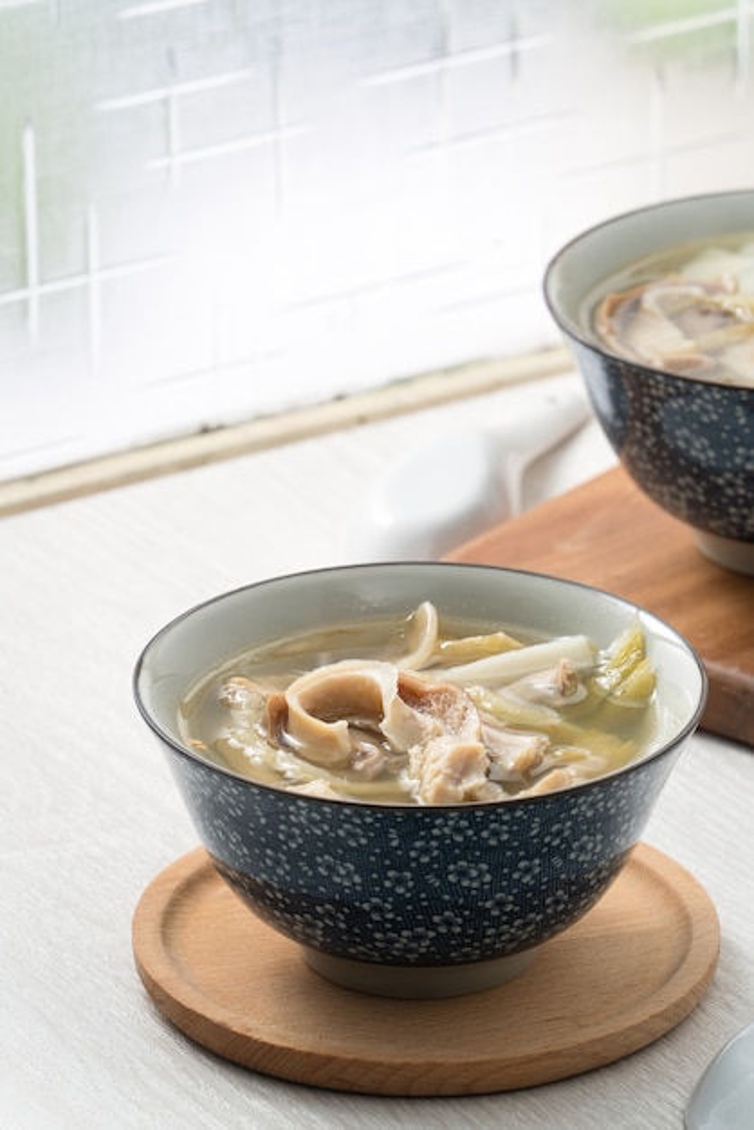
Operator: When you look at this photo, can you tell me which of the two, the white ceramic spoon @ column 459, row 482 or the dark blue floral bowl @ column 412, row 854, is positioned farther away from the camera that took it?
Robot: white ceramic spoon
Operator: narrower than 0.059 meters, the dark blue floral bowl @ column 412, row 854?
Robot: No.
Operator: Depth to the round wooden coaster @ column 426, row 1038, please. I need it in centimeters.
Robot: 72.3
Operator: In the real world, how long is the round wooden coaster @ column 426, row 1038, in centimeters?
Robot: 11.9
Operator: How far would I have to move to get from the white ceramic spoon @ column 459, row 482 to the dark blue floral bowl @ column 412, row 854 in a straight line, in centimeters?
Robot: 31.5
